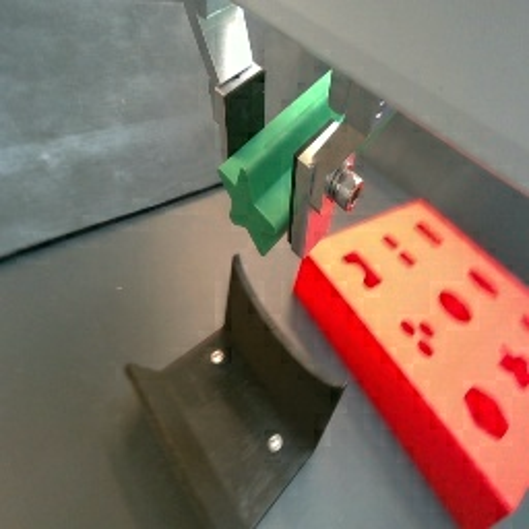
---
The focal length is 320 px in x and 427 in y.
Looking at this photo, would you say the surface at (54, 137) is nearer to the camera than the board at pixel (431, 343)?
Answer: no
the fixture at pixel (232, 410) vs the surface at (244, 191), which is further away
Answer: fixture at pixel (232, 410)
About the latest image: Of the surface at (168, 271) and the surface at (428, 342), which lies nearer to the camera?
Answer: surface at (428, 342)
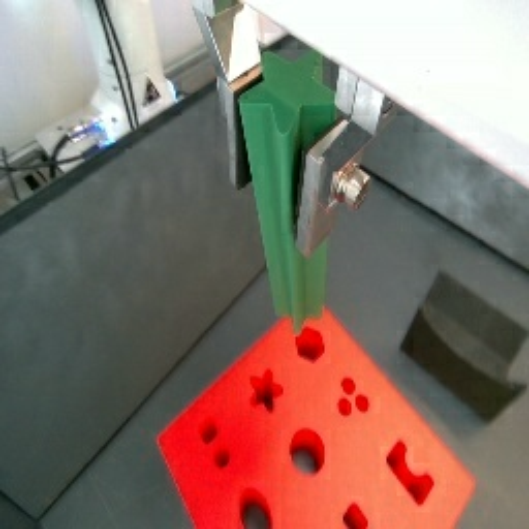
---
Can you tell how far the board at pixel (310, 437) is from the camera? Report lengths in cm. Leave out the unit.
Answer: 34.9
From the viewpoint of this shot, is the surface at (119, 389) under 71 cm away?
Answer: yes
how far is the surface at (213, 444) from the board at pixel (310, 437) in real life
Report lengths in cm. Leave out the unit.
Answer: 10.4
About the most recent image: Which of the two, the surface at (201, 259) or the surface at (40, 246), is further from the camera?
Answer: surface at (201, 259)
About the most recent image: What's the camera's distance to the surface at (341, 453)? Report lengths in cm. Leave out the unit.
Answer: 33.1
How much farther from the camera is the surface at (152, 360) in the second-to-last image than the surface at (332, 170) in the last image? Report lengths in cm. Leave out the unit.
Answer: 17.5
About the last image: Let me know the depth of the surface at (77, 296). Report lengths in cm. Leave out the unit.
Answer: 36.8
